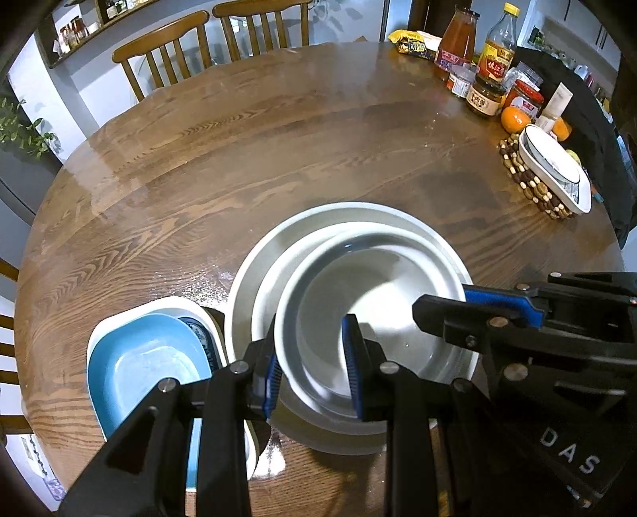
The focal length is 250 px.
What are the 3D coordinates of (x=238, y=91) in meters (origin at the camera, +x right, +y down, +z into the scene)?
(-0.126, -0.263, 0.297)

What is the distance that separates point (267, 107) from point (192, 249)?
0.700ft

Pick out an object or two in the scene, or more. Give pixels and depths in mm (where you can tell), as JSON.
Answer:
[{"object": "white dish", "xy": [116, 322], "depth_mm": 131}, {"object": "round wooden table", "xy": [239, 159], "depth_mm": 231}, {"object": "beaded trivet", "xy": [530, 187]}, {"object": "wider white bowl", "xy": [255, 286], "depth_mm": 122}, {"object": "blue dish", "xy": [147, 370], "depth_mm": 139}]

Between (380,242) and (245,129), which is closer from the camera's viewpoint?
(380,242)

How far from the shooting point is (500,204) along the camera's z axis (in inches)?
8.35

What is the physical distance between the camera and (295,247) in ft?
0.412

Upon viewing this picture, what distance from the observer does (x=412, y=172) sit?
224mm

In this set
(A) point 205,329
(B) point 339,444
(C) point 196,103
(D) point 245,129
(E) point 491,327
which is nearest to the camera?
(E) point 491,327

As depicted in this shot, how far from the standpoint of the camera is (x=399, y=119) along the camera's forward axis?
263mm

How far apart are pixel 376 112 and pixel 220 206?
22.4 centimetres

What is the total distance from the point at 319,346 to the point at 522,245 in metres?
0.237

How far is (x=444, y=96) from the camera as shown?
0.999 ft

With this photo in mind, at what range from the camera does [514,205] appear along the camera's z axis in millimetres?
213

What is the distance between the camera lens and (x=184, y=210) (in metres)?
0.207

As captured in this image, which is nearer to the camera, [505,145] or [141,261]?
[141,261]

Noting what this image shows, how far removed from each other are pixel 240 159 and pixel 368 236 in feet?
0.643

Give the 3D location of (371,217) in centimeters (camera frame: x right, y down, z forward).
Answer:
(2.8, -2.4, 13.1)

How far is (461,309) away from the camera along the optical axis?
0.081m
